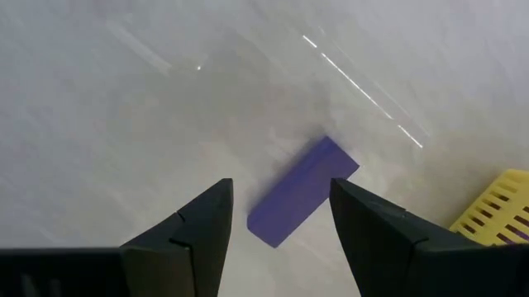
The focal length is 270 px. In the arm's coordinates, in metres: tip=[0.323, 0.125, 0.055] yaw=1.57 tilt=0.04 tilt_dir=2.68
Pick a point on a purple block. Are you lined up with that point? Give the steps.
Purple block: at (302, 190)
Where the gripper would land: (278, 143)
Gap right in the picture ≈ 0.014 m
Gap up in the picture ≈ -0.025 m
Picture right, in the arm's axes = (cos(yaw), sin(yaw)) = (cos(1.57), sin(1.57)) = (0.001, 1.000)
Picture up, in the arm's axes = (-sin(yaw), cos(yaw)) = (-1.000, 0.001)
Move = gap right × picture right + gap up × picture up = 0.014 × (0.001, 1.000) + (-0.025) × (-1.000, 0.001) = (0.025, 0.014) m
Target = tip + move = (0.323, 0.125) + (0.025, 0.014) = (0.348, 0.139) m
Length of the move = √(0.025² + 0.014²) = 0.029 m
Lined up (within 0.02 m)? 0.029 ≥ 0.02, so no
